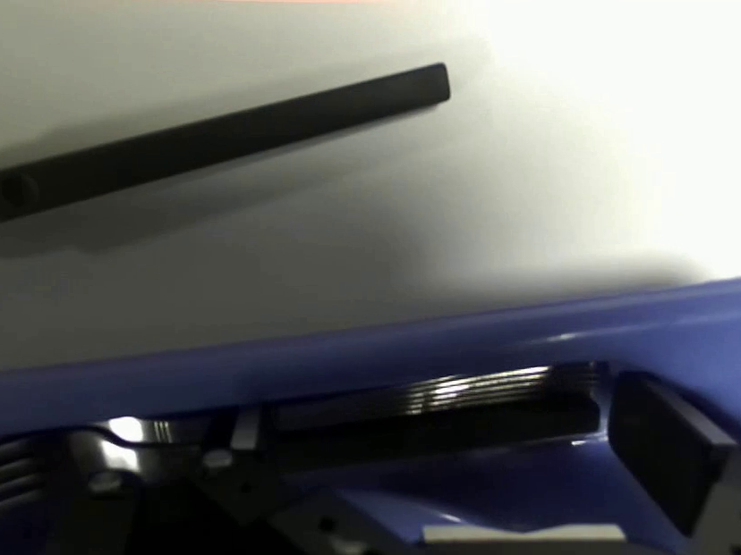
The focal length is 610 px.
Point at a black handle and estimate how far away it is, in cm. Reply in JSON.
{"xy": [55, 181], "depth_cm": 14.8}
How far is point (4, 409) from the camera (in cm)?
12.9
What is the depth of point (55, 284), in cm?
16.4
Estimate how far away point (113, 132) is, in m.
0.152
